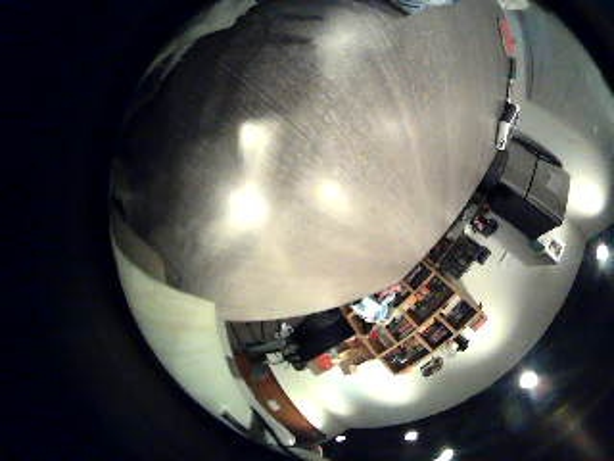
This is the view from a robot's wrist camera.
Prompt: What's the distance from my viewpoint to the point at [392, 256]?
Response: 0.282 meters or so.

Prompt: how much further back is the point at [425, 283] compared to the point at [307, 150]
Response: Approximately 1.571 meters.

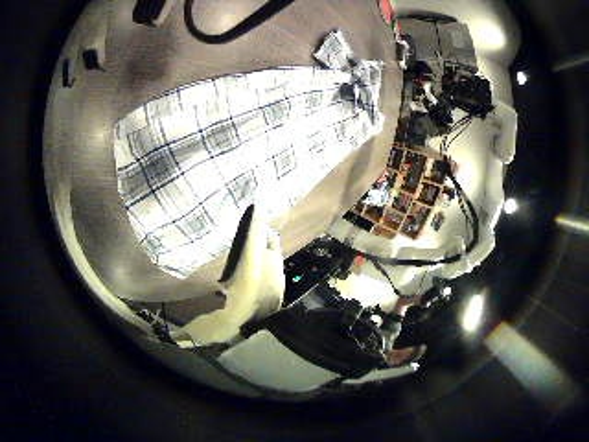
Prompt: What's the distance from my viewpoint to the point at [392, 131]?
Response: 0.761 meters or so.

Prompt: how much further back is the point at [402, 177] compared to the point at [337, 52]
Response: Approximately 1.707 meters.

